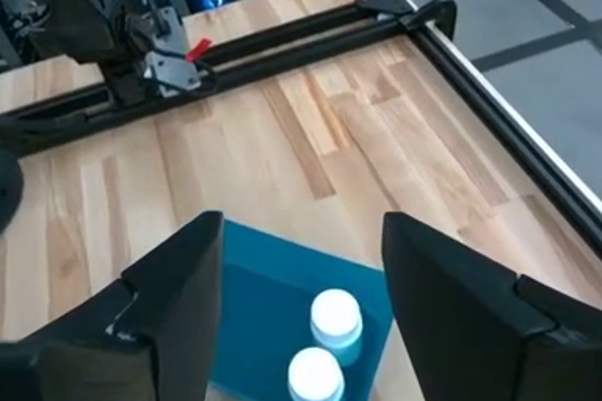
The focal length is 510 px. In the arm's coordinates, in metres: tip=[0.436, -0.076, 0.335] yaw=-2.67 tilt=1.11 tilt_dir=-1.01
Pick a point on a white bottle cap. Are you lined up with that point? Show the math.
White bottle cap: at (315, 375)
Where the gripper would land if lowered straight down: below the image
Error right in the image ≈ -0.027 m
Error up in the image ≈ 0.063 m
Image right, in the arm's axes = (cos(yaw), sin(yaw)) = (cos(-2.67), sin(-2.67)) = (-0.891, -0.454)
Image up, in the arm's axes = (-sin(yaw), cos(yaw)) = (0.454, -0.891)
Move = error right * image right + error up * image up = -0.027 * (-0.891, -0.454) + 0.063 * (0.454, -0.891) = (0.053, -0.044) m
Goal = tip + move = (0.436, -0.076) + (0.053, -0.044) = (0.489, -0.120) m
Length of the move = sqrt(0.053^2 + (-0.044)^2) = 0.069 m
Lined up (within 0.02 m)? 0.069 >= 0.02, so no
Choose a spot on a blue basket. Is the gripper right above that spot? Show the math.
Blue basket: at (276, 273)
Where the gripper would land if lowered straight down: below the image
Error right in the image ≈ -0.064 m
Error up in the image ≈ 0.179 m
Image right, in the arm's axes = (cos(yaw), sin(yaw)) = (cos(-2.67), sin(-2.67)) = (-0.891, -0.454)
Image up, in the arm's axes = (-sin(yaw), cos(yaw)) = (0.454, -0.891)
Move = error right * image right + error up * image up = -0.064 * (-0.891, -0.454) + 0.179 * (0.454, -0.891) = (0.138, -0.130) m
Goal = tip + move = (0.436, -0.076) + (0.138, -0.130) = (0.574, -0.206) m
Length of the move = sqrt(0.138^2 + (-0.130)^2) = 0.190 m
Lined up (within 0.02 m)? 0.190 >= 0.02, so no
